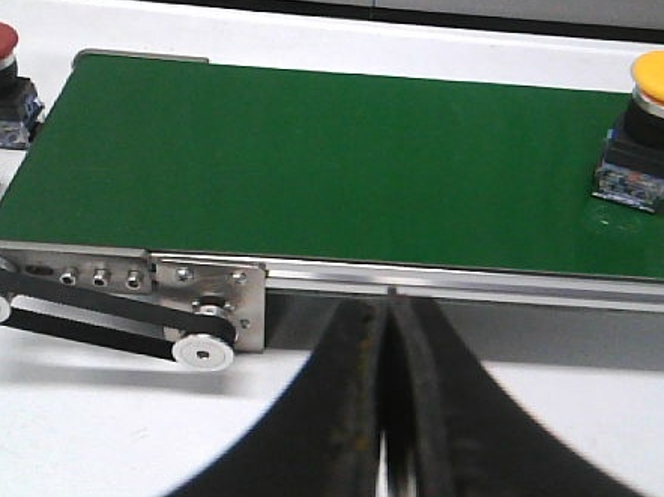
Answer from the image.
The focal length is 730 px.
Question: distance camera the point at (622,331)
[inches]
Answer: ~16.1 inches.

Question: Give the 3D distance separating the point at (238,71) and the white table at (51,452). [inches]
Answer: ~8.8 inches.

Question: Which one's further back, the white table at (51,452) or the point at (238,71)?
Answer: The point at (238,71).

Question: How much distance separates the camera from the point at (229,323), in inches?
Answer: ~13.9 inches.

